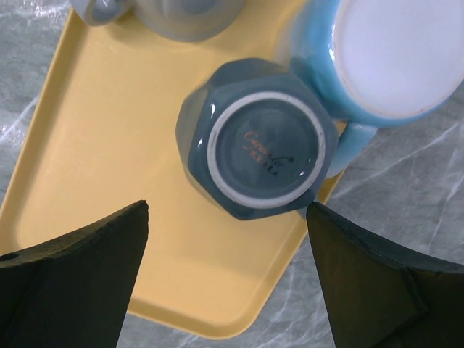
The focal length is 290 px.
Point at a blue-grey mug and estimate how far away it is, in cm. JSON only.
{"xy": [380, 61], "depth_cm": 12.9}
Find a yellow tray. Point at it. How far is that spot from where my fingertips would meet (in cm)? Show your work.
Where the fingertips would meet: pixel (227, 207), depth ≈ 14.9 cm
Yellow tray: pixel (98, 152), depth ≈ 21.4 cm
Forward = object depth − fingertip depth = 21.4 − 14.9 = 6.5 cm
Right of the fingertips ≈ -9.9 cm
Down from the fingertips ≈ -3.3 cm
Distance = √(forward² + right² + down²) = √(6.5² + (-9.9)² + (-3.3)²) = 12.3 cm
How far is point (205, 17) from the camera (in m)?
0.165
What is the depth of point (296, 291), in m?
0.269
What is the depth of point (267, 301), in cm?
26.8
